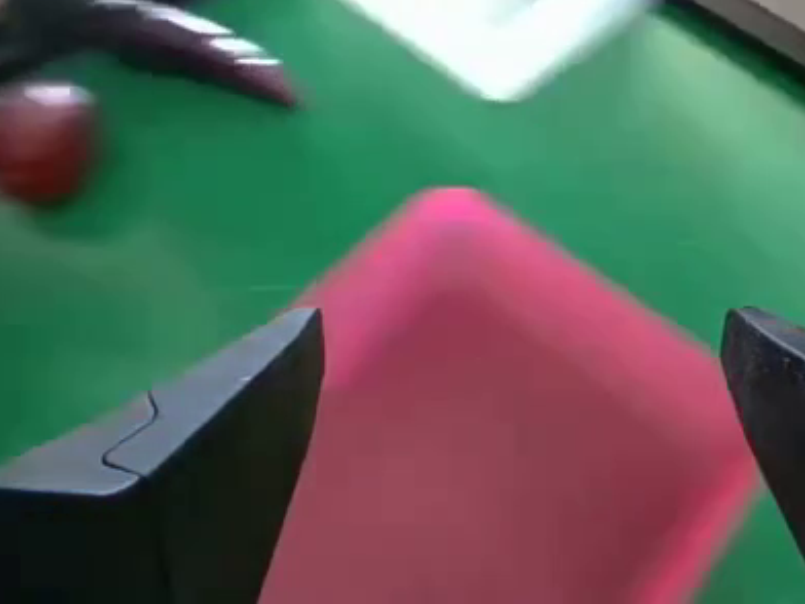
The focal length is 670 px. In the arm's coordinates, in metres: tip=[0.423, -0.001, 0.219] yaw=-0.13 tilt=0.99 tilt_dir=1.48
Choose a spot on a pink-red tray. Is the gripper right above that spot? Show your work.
Pink-red tray: at (502, 379)
Spot straight below the gripper: (537, 580)
Error right in the image: about -0.014 m
Error up in the image: about 0.093 m
Image right, in the arm's axes = (cos(yaw), sin(yaw)) = (cos(-0.13), sin(-0.13)) = (0.992, -0.130)
Image up, in the arm's axes = (-sin(yaw), cos(yaw)) = (0.130, 0.992)
Move = error right * image right + error up * image up = -0.014 * (0.992, -0.130) + 0.093 * (0.130, 0.992) = (-0.002, 0.094) m
New position = tip + move = (0.423, -0.001) + (-0.002, 0.094) = (0.421, 0.093) m
Distance to move = sqrt((-0.002)^2 + 0.094^2) = 0.094 m
Lined up (within 0.02 m)? 0.094 >= 0.02, so no
